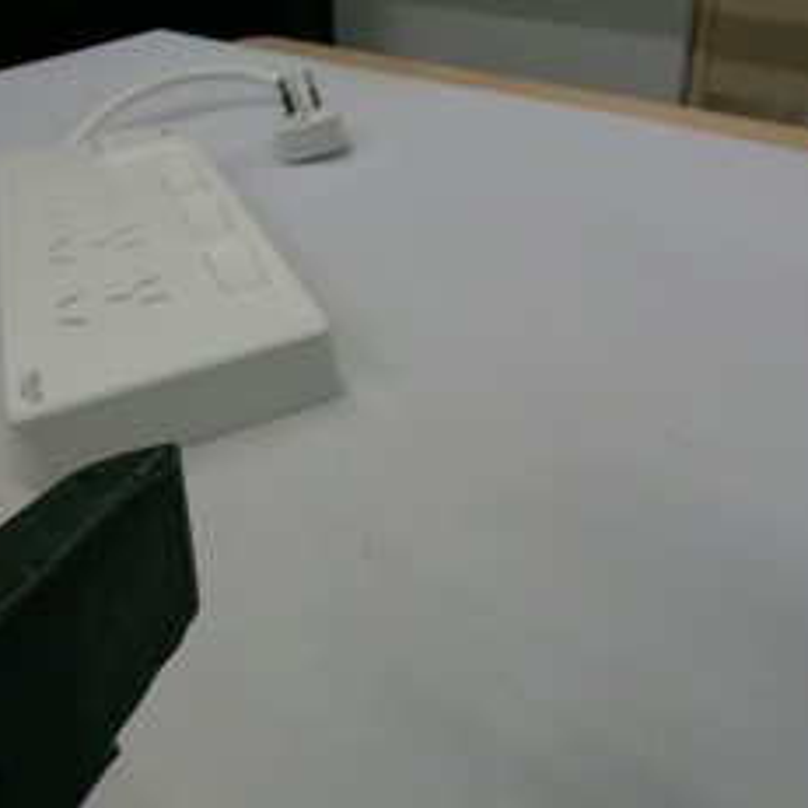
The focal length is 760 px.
Rebuilding this photo as paper cutout layers, should the power strip be placed behind the plug?
a: yes b: no
Answer:
b
Which way should the wrist camera pan, left or right, to bring the power strip to the middle of the image?
a: right b: left
Answer:
b
To bring the camera into contact with one of the power strip or the plug, which needs more travel?
a: the plug b: the power strip
Answer:
a
